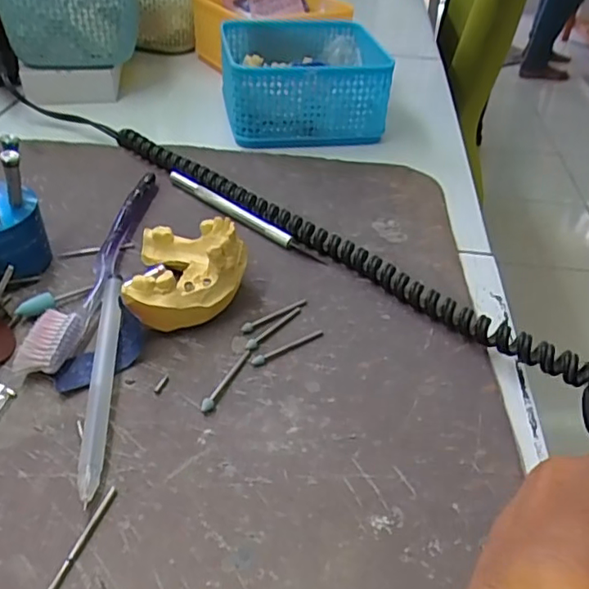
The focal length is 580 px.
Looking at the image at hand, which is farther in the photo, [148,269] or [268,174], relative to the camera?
[268,174]

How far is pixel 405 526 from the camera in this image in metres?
0.216

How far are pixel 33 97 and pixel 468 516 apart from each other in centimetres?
48.7

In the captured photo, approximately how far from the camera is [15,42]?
0.485 meters

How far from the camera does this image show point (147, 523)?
0.697 feet

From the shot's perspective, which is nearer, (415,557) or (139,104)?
(415,557)

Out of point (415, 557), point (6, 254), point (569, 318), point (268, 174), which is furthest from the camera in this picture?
point (569, 318)

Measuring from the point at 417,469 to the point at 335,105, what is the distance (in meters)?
0.314

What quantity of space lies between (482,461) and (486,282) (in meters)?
0.132

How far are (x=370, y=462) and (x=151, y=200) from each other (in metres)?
0.240

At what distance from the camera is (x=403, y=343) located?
29.3 centimetres

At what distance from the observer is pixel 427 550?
8.25 inches

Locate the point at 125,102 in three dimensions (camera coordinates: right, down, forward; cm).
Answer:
(-15.6, -17.7, 53.4)

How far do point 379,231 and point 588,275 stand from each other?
4.937 feet

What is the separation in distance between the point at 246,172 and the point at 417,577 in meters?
0.303

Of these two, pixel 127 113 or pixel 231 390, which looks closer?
pixel 231 390

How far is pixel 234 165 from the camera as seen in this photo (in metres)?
0.433

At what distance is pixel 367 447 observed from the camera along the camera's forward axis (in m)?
0.243

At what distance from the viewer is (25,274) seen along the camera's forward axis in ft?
1.031

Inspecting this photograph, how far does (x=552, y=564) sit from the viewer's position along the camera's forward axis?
103 millimetres

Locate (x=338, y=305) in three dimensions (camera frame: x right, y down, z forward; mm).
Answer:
(24, 6, 314)

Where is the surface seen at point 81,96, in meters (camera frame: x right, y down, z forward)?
(-0.188, -0.175, 0.513)

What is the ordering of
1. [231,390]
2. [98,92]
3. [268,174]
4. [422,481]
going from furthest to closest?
[98,92]
[268,174]
[231,390]
[422,481]
